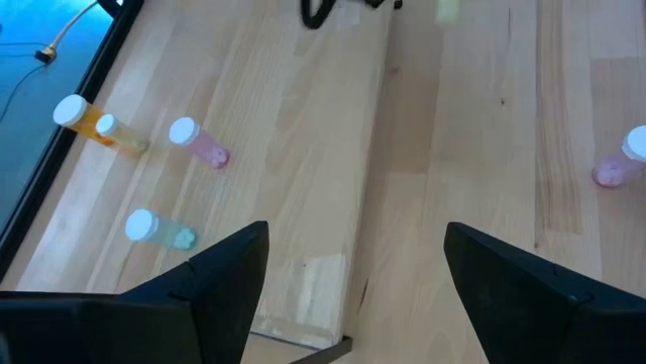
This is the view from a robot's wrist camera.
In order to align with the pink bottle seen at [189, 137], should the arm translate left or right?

My answer: left.

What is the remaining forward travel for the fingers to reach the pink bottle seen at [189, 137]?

It's 7.5 inches.

